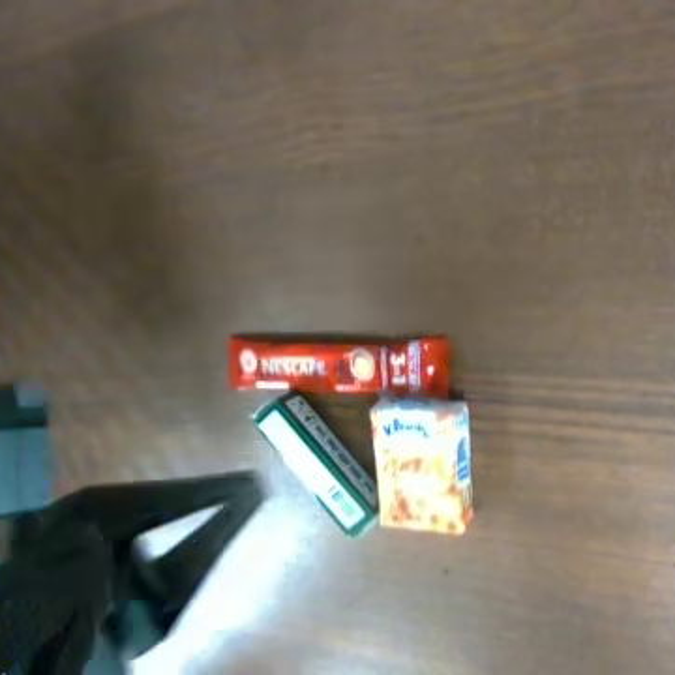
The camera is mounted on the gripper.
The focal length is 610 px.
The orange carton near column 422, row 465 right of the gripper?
yes
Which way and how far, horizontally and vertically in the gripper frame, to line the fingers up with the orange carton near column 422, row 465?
0.013 meters right, 0.138 meters down.
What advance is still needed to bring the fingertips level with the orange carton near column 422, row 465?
Roughly 0.210 meters.
